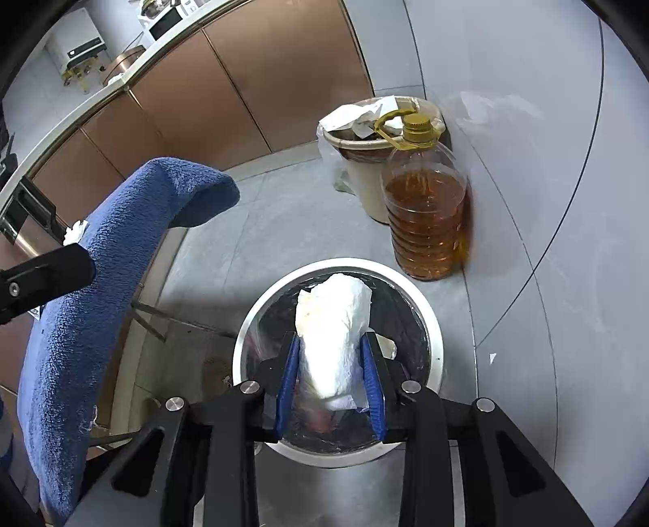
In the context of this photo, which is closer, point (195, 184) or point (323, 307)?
point (323, 307)

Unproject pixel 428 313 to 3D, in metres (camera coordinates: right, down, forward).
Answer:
(0.103, 0.039, 0.243)

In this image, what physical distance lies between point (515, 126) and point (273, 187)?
902 mm

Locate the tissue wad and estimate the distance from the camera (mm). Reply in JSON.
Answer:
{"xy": [334, 337], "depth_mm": 106}

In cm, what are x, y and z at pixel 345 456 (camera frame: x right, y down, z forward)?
(1.6, 17.2, 19.3)

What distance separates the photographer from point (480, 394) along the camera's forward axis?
363 millimetres

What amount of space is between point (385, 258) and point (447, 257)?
171 millimetres

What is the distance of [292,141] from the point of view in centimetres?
87.3

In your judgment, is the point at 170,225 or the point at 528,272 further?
the point at 170,225

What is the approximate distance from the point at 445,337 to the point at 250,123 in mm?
951

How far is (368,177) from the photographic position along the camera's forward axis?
51.4 cm

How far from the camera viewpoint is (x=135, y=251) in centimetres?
22.6

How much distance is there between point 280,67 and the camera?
60.0 cm

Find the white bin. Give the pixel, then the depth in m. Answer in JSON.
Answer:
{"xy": [434, 324], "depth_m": 0.235}

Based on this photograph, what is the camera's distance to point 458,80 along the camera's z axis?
0.834 ft

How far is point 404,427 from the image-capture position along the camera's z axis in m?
0.063

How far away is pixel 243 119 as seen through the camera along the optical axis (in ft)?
2.555

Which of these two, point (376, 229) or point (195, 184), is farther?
point (376, 229)

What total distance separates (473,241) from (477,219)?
5.7 centimetres
